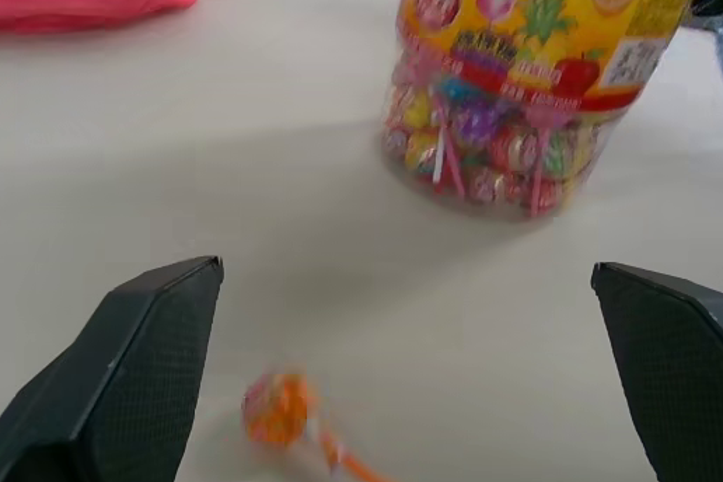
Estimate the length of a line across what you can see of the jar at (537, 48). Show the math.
True size ≈ 11.3 cm
Opposite edges: (396, 29), (657, 65)
Size in the image = sqrt((657 - 396)^2 + (65 - 29)^2) = 263 px
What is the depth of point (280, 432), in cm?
17.1
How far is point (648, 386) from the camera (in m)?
0.08
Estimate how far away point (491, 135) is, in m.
0.24
